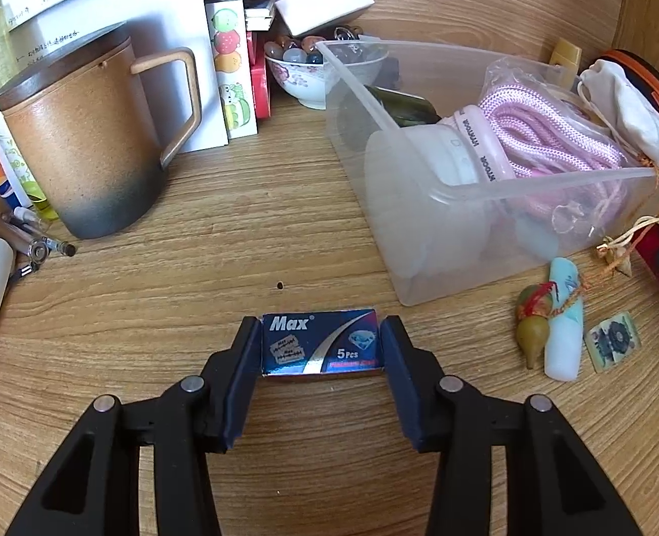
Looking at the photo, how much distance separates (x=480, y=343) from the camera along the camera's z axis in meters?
0.128

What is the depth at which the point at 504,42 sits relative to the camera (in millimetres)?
260

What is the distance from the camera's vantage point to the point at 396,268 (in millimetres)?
133

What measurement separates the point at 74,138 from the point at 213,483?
16.4 centimetres

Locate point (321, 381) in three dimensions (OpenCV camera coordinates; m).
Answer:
(-0.003, 0.045, 0.119)

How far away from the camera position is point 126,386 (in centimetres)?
11.1

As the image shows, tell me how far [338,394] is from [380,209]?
0.266 feet

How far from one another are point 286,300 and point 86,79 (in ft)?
0.470

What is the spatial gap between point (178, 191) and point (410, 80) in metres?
0.185

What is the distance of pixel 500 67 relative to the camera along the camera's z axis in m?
0.142

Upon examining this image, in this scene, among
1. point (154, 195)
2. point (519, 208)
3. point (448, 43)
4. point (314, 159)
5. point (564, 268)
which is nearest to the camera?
point (519, 208)

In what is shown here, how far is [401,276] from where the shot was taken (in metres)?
0.129

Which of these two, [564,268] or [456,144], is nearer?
[456,144]

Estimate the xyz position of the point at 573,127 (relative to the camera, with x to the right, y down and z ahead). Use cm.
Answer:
(14.7, -8.0, 12.9)

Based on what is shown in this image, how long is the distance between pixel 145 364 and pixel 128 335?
1.9 centimetres

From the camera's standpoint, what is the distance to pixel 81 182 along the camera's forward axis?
12.1cm

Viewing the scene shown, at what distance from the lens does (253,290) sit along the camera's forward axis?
5.62 inches

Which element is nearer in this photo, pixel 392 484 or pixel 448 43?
pixel 392 484

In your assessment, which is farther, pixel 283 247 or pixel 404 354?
pixel 283 247

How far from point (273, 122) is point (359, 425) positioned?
22.4 centimetres

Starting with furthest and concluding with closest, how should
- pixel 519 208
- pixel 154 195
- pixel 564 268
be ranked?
pixel 154 195
pixel 564 268
pixel 519 208

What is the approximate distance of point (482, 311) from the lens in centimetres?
13.7

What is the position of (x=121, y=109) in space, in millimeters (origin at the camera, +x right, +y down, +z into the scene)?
(-106, -79, 117)
